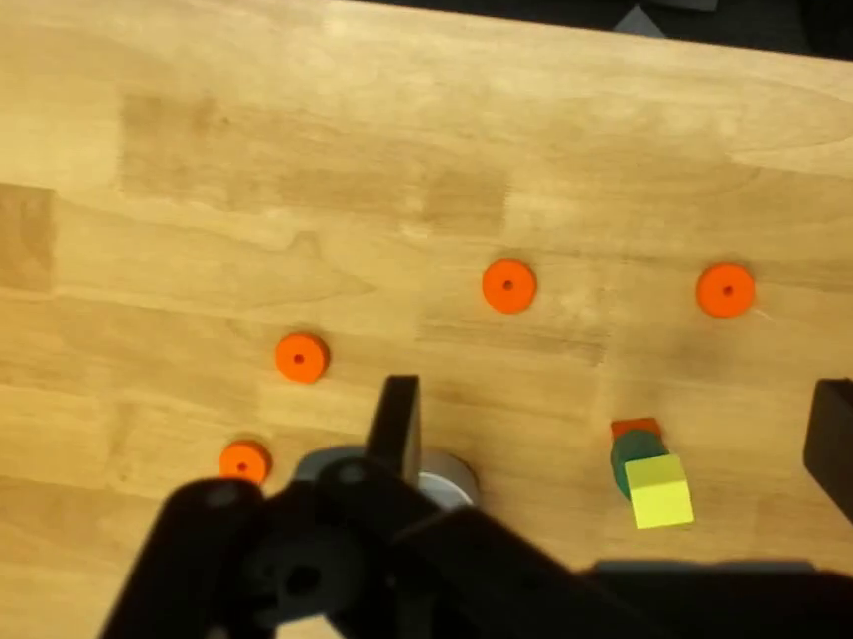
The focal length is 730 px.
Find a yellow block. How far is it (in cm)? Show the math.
Position in the image: (656, 474)
Edge pixels: (652, 457), (666, 525)
Span in pixels = √((666 − 652)² + (525 − 457)²) = 69 px
Actual span ≈ 4.0 cm
Distance = focal length × actual span ÷ span in pixels = 730 × 4.0 ÷ 69 = 42.3 cm
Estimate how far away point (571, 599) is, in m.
0.081
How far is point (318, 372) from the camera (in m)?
0.520
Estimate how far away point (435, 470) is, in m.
0.495
